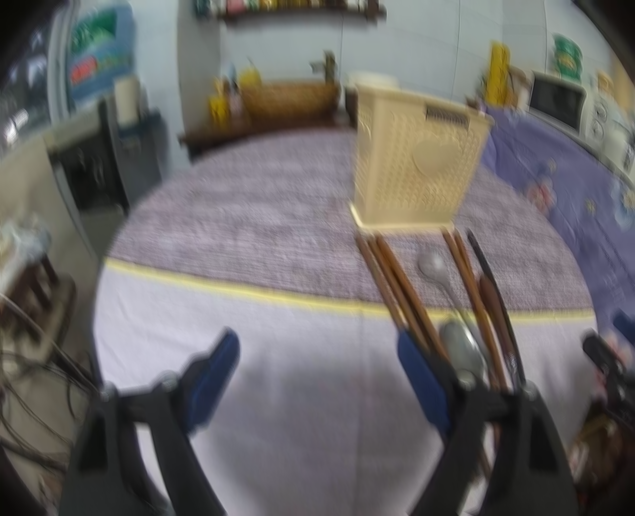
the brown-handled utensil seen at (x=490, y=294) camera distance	19.1 centimeters
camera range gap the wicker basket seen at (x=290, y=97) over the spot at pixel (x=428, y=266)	43.0 centimeters
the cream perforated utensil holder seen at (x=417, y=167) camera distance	21.2 centimeters
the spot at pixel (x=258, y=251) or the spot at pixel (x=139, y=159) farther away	The spot at pixel (x=139, y=159)
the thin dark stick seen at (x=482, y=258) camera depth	23.4 centimeters
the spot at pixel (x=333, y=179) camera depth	36.2 centimeters
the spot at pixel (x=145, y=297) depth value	19.0 centimeters
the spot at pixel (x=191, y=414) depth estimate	5.8 centimeters
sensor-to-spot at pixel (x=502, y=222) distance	30.3 centimeters
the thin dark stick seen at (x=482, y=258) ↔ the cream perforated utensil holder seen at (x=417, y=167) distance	12.9 centimeters
